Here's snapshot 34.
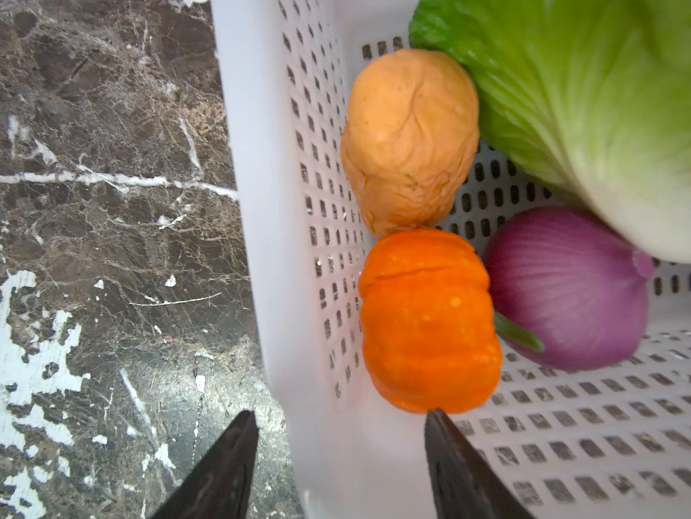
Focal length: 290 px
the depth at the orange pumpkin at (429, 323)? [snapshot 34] Approximately 10.4 cm
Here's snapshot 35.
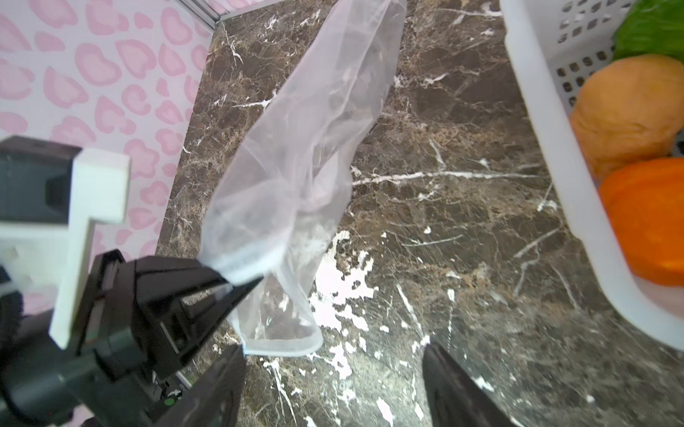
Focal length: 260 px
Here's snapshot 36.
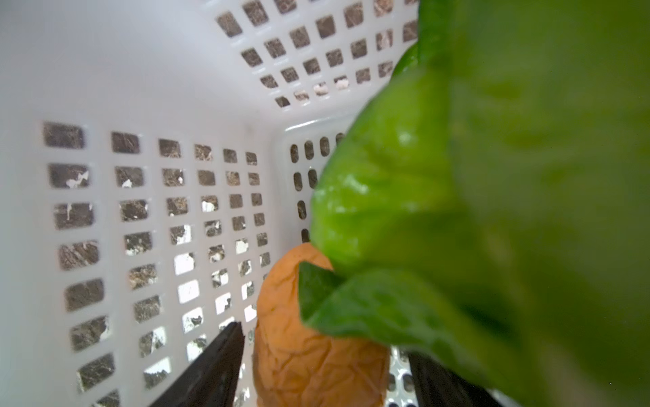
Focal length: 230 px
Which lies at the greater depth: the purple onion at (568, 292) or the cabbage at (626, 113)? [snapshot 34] The purple onion
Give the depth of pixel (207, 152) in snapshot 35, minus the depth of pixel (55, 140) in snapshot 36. 48.1 cm
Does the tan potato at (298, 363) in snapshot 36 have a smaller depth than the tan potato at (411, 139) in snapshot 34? Yes
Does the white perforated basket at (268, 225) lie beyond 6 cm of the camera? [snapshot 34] Yes
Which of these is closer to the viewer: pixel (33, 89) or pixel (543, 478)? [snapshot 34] Pixel (543, 478)
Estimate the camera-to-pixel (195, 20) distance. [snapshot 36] Approximately 7.4 cm
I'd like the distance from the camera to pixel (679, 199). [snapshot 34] Approximately 10.3 cm
